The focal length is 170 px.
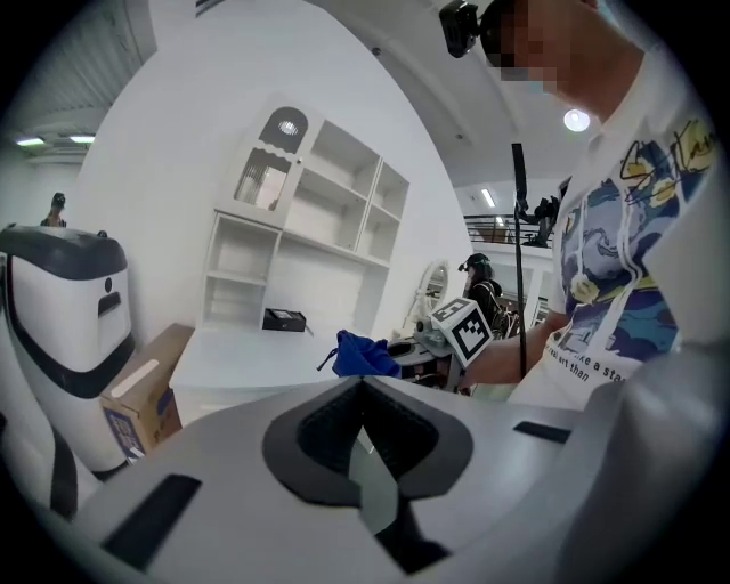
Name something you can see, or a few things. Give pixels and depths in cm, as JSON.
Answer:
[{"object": "cloth", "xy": [363, 356], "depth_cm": 19.7}]

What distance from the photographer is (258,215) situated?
60.1cm

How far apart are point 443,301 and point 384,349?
1987 mm

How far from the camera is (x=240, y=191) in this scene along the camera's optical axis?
1.779 ft

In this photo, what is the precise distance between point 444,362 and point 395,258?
94.7 centimetres

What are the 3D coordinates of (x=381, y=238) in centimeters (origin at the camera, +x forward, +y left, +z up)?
(112.2, -12.9, 35.7)

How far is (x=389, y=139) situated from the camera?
110.8 cm

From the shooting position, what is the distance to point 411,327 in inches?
66.61

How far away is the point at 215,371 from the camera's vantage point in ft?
1.34

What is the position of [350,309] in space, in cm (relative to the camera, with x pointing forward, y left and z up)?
(127.7, 8.6, -13.3)

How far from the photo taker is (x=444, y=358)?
205 millimetres

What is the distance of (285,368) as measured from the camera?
1.889 ft

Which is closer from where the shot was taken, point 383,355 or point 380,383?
point 380,383

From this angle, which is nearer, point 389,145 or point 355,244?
point 355,244

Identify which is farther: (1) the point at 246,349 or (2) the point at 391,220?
(2) the point at 391,220

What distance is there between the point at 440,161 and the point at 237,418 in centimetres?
230.7

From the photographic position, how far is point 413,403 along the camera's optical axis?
71mm

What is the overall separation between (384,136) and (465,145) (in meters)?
3.54
